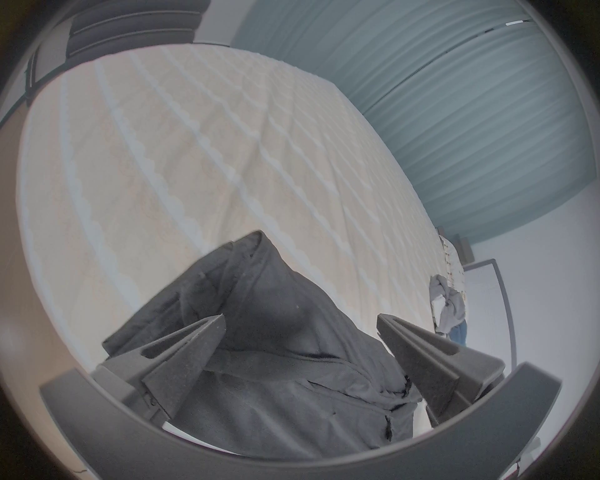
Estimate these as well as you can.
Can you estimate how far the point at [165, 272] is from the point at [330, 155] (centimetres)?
The 3D distance between the point at [330, 155] and the point at [165, 272] comes to 36.3 centimetres.
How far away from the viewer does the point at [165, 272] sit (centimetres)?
From where the picture was taken, the point at [165, 272] is about 11.2 centimetres away.
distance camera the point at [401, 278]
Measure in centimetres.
In camera coordinates, the point at [401, 278] has a depth of 35.9 centimetres.
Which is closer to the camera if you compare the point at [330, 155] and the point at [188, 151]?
Checking the point at [330, 155] against the point at [188, 151], the one with less depth is the point at [188, 151].
